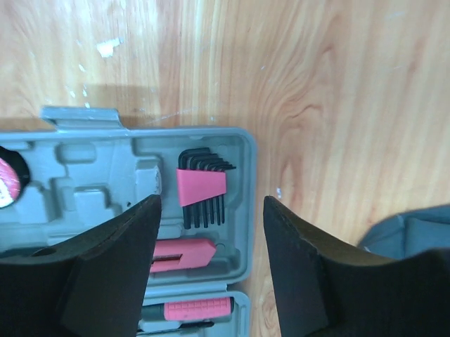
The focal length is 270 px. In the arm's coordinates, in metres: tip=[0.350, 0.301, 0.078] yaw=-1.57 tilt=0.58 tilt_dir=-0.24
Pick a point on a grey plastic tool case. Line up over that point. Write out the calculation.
Grey plastic tool case: at (93, 165)
Going straight down, the gripper lands at: (203, 174)
Error right in the picture ≈ -0.074 m
Error up in the picture ≈ 0.009 m
Picture right, in the arm's axes = (cos(yaw), sin(yaw)) = (cos(-1.57), sin(-1.57)) = (0.001, -1.000)
Picture up, in the arm's axes = (-sin(yaw), cos(yaw)) = (1.000, 0.001)
Move = error right × picture right + error up × picture up = -0.074 × (0.001, -1.000) + 0.009 × (1.000, 0.001) = (0.009, 0.074) m
Target = tip + move = (0.350, 0.301) + (0.009, 0.074) = (0.359, 0.375) m
Distance to move = √(0.009² + 0.074²) = 0.075 m
Lined up to begin with (within 0.02 m)? 0.075 ≥ 0.02, so no
